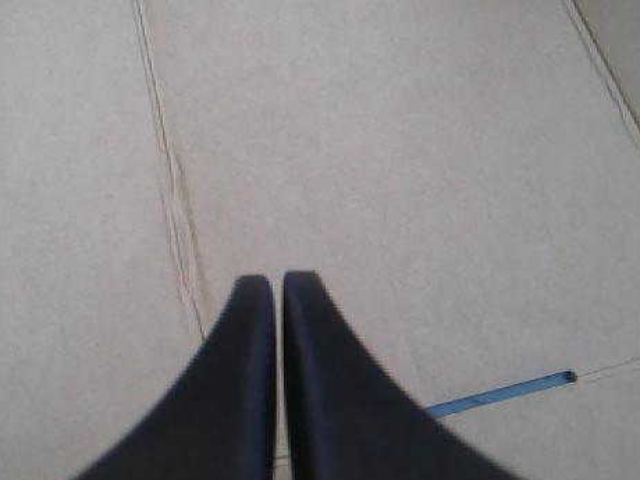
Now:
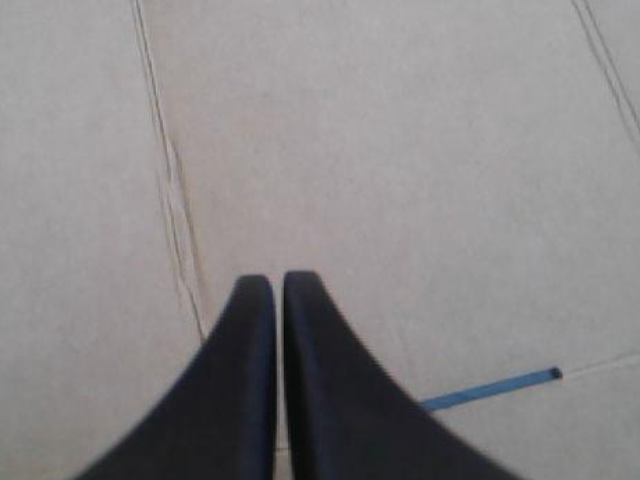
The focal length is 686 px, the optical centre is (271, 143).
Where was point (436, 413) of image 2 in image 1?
[446, 419]
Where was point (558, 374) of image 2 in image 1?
[572, 378]
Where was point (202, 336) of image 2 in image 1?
[203, 339]
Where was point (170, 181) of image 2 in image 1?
[173, 190]
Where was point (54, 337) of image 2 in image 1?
[54, 346]
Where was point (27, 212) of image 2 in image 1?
[29, 221]
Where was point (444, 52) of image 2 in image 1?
[443, 64]
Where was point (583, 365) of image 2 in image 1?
[598, 367]
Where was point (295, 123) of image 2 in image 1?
[298, 133]
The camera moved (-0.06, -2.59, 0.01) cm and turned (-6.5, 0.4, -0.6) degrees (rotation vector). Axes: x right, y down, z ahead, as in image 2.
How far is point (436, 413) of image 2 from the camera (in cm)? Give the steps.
Match in image 1: (446, 419)
Lens distortion: small
Without the rotation = (446, 419) rotated by (6.5, -0.4, 0.6) degrees = (432, 333)
Shift in y = 333 − 413 = -80 px
Pixels from centre = 333 − 143 = 190 px
Depth = (focal length × move down − pixels from centre × move ahead) ÷ shift = (686 × (-2.59) − 190 × 0.01) ÷ (-80) = (-1776.74 − 1.9) ÷ (-80) = -1778.64 ÷ (-80) = 22.2 cm
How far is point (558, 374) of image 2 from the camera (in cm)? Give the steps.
Match in image 1: (572, 378)
Lens distortion: small
Without the rotation = (572, 378) rotated by (6.5, -0.4, 0.6) degrees = (555, 296)
Shift in y = 296 − 374 = -78 px
Pixels from centre = 296 − 143 = 153 px
Depth = (focal length × move down − pixels from centre × move ahead) ÷ shift = (686 × (-2.59) − 153 × 0.01) ÷ (-78) = (-1776.74 − 1.53) ÷ (-78) = -1778.27 ÷ (-78) = 22.8 cm
